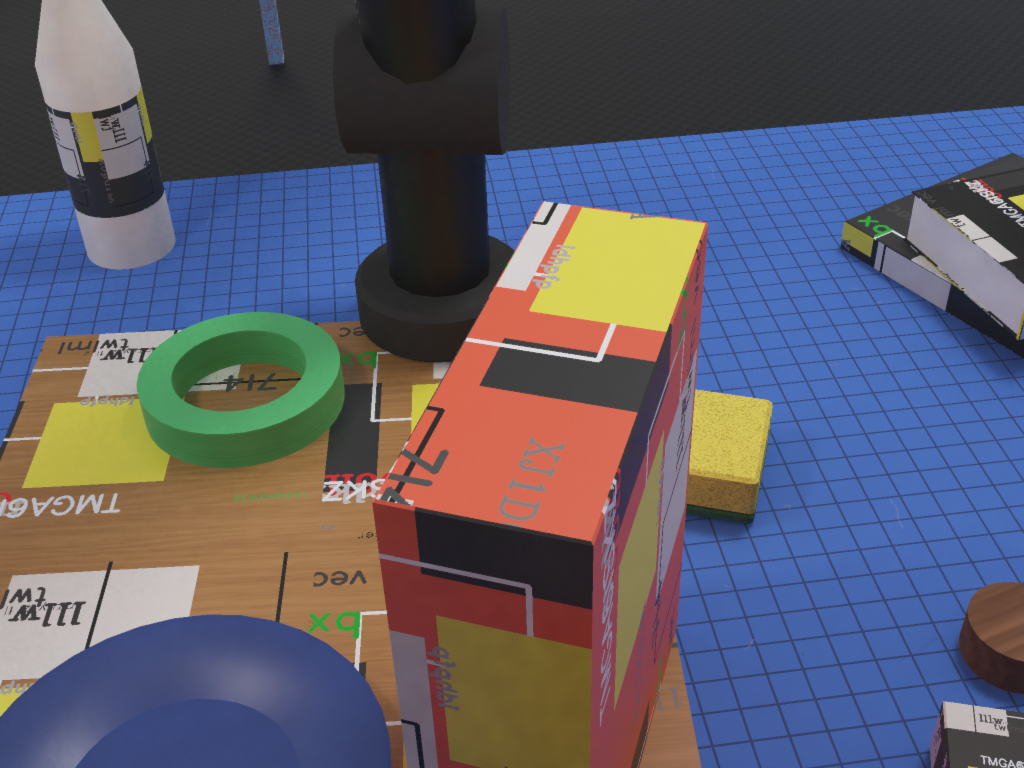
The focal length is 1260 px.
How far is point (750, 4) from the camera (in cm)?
359.6
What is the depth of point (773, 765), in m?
0.529
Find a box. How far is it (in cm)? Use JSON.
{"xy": [549, 503], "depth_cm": 33.9}
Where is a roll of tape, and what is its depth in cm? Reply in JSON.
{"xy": [248, 427], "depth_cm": 67.3}
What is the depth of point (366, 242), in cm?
86.9
